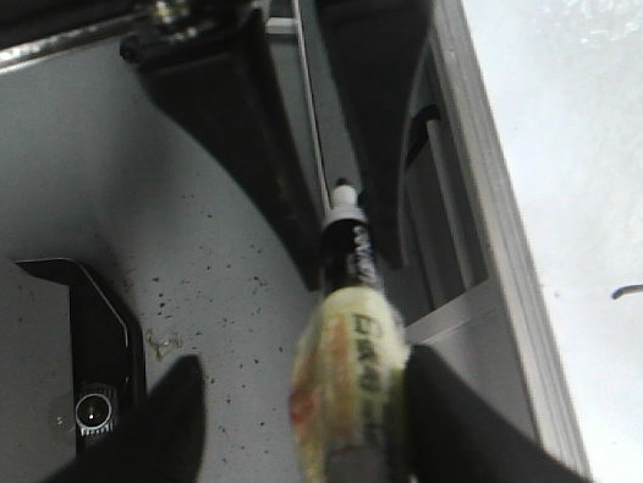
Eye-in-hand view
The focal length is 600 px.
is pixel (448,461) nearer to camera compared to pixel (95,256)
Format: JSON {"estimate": true}
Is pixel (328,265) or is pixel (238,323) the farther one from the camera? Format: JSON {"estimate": "pixel (238,323)"}
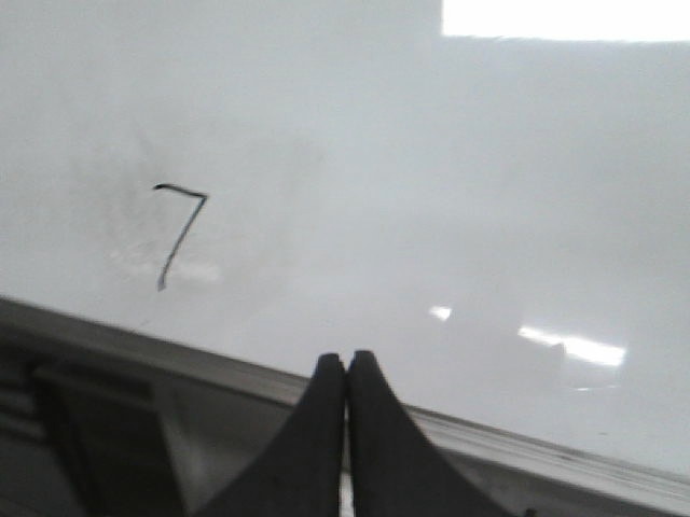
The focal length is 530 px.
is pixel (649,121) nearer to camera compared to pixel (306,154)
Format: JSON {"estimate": true}
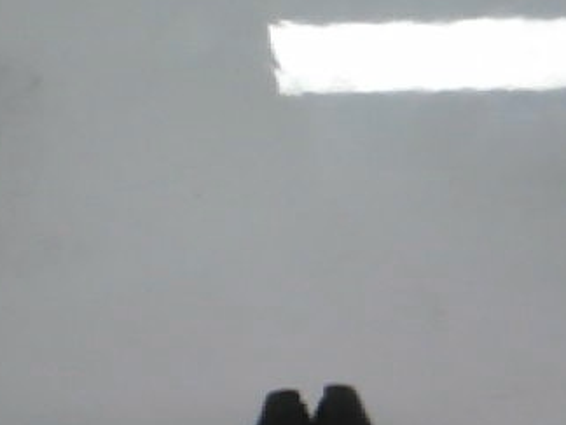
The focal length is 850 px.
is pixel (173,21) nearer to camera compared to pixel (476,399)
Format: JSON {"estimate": false}
